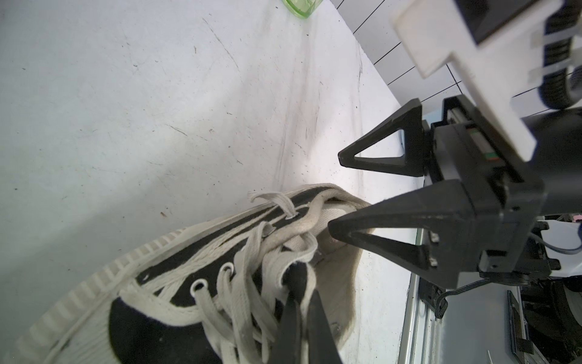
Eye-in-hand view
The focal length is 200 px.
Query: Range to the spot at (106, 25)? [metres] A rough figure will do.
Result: Approximately 0.16 metres.
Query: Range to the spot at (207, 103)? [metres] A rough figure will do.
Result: Approximately 0.19 metres.
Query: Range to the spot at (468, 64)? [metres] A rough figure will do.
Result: Approximately 0.09 metres.
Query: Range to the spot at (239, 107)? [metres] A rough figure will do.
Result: Approximately 0.21 metres.
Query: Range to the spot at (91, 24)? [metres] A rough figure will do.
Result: Approximately 0.15 metres.
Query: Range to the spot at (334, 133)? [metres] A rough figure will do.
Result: Approximately 0.30 metres.
